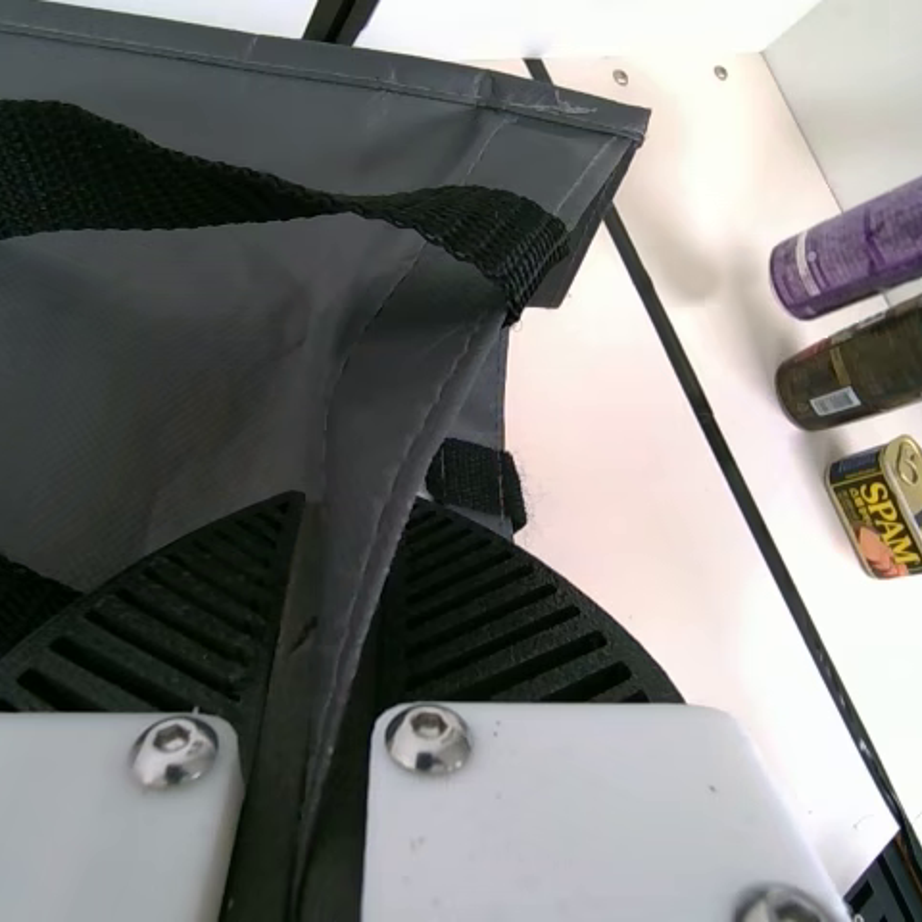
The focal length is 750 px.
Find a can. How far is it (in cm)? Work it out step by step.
Position in the image: (899, 519)
Edges: (868, 449), (921, 571)
Size in the image = sqrt((921 - 868)^2 + (571 - 449)^2) = 133 px
True size: about 9.3 cm
Depth = focal length * true size / size in the image = 750 * 9.3 / 133 = 52.4 cm
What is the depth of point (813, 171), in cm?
69.8
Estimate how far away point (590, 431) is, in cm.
47.9
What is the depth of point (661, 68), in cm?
63.3
